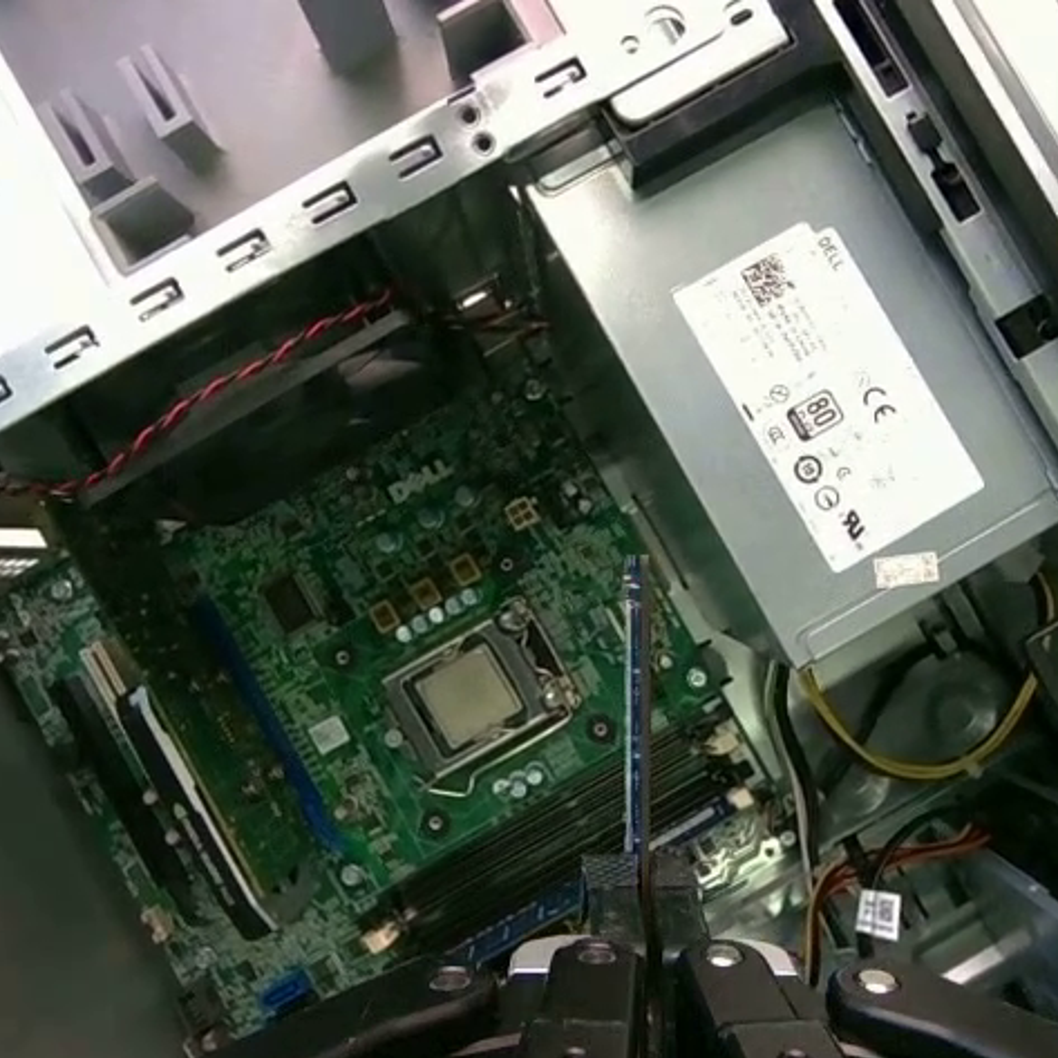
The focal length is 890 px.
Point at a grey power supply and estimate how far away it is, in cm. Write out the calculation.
Pixel: (770, 381)
Edge pixels: (680, 181), (915, 603)
Size in pixels = sqrt((915 - 680)**2 + (603 - 181)**2) = 483 px
Physical size ~ 11.6 cm
Depth = focal length * physical size / size in pixels = 890 * 11.6 / 483 = 21.4 cm
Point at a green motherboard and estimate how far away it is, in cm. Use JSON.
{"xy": [392, 607], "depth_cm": 34.5}
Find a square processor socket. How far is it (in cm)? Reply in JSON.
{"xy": [468, 705], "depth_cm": 34.6}
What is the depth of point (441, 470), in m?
0.35
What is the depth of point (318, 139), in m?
0.36
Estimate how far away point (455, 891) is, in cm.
34.4
